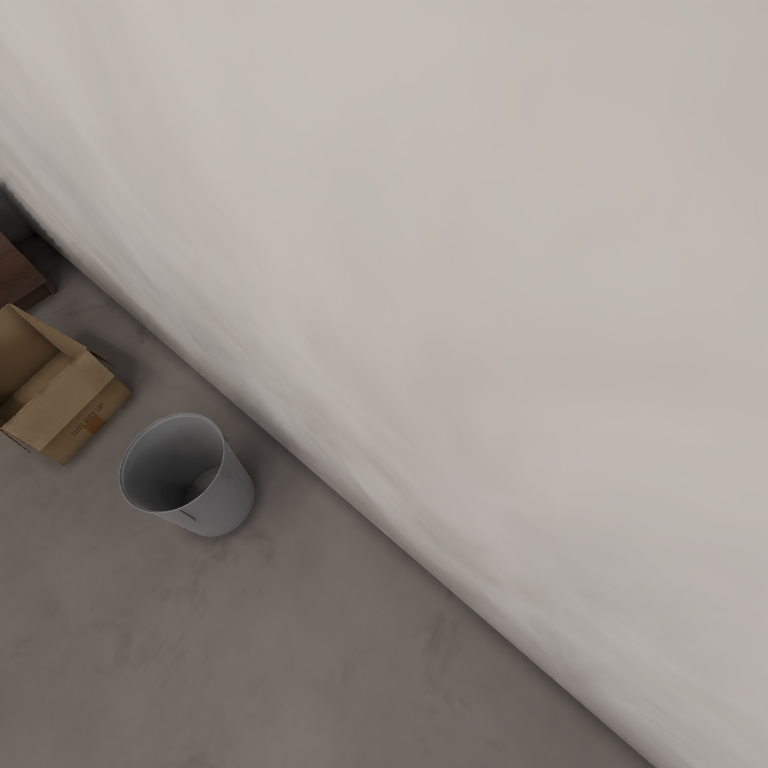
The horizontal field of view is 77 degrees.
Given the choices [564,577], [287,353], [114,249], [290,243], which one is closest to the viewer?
[290,243]

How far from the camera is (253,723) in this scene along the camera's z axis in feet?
3.380

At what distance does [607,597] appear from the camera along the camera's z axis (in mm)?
477

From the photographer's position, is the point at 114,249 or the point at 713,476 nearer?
the point at 713,476

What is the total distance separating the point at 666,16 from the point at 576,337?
0.140 m

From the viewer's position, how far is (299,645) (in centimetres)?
110.1

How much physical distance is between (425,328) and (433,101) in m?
0.164

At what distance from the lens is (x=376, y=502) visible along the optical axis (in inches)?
38.85

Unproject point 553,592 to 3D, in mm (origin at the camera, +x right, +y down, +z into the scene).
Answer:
(205, 253, 587)

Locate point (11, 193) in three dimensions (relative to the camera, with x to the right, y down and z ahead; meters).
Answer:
(-1.250, -0.639, 1.627)

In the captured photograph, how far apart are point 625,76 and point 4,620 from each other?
1.606 m

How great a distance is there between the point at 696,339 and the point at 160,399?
5.062 feet

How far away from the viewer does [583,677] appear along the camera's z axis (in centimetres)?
80.6

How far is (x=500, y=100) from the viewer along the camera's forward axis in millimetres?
187

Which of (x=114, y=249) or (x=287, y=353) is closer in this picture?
(x=287, y=353)

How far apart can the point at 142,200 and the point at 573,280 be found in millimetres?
588

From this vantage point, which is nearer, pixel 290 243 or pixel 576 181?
pixel 576 181

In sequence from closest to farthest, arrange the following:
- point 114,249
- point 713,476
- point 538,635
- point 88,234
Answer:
1. point 713,476
2. point 538,635
3. point 114,249
4. point 88,234

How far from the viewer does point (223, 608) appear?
1.159 meters

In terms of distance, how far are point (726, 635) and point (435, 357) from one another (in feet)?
0.990

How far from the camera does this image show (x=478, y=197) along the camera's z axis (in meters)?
0.229

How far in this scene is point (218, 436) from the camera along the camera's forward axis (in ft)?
3.889

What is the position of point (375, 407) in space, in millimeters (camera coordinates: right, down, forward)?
(-10, 27, 558)
